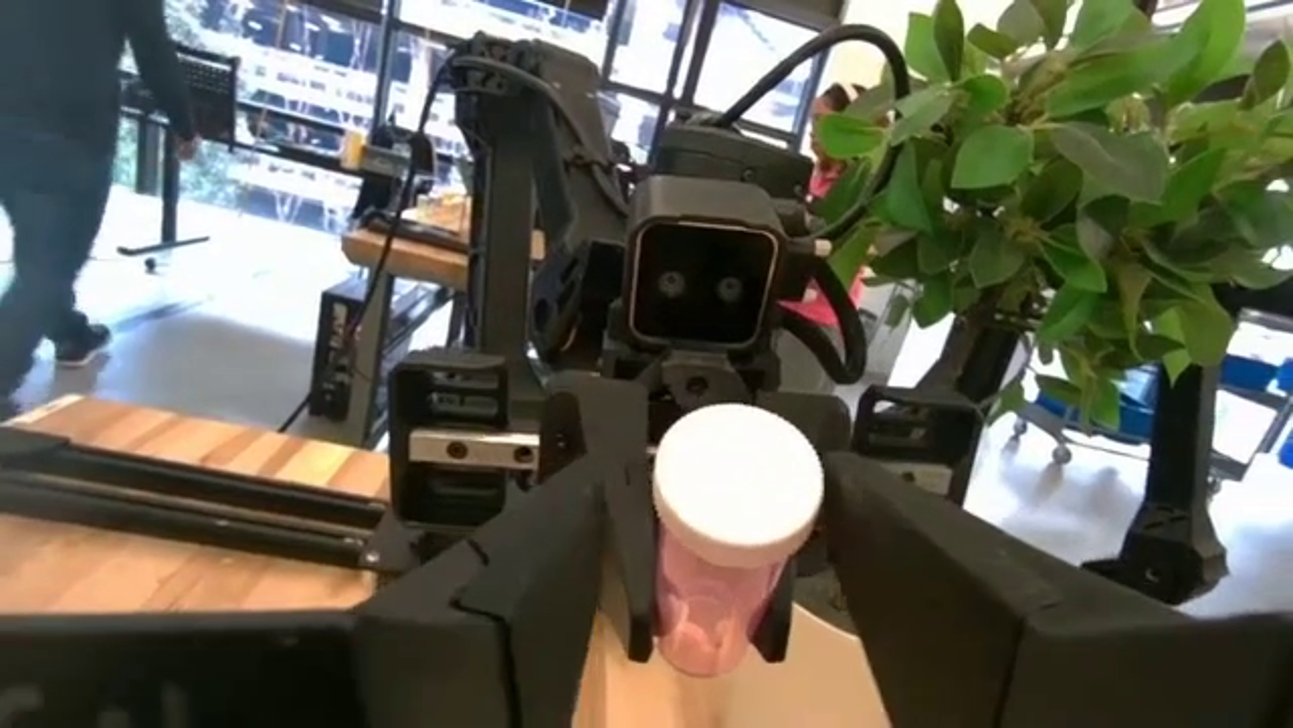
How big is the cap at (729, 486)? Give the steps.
Real size ≈ 2.5 cm
Edges: (653, 486), (823, 486)
Size in pixels = 823 - 653 = 170 px
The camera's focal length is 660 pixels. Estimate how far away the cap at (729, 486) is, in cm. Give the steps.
Depth = focal length * real size / size in pixels = 660 * 2.5 / 170 = 9.7 cm
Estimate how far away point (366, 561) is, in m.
0.476
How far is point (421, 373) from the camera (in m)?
0.199
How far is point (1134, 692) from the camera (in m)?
0.046
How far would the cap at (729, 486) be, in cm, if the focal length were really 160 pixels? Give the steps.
Depth = focal length * real size / size in pixels = 160 * 2.5 / 170 = 2.4 cm
